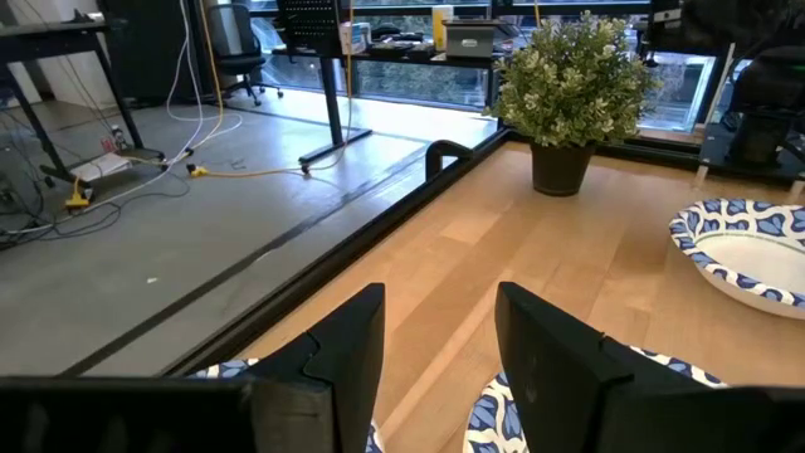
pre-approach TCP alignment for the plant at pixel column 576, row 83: 18.2 centimeters right; 5.5 centimeters up.
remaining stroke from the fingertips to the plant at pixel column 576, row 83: 39.3 centimeters.
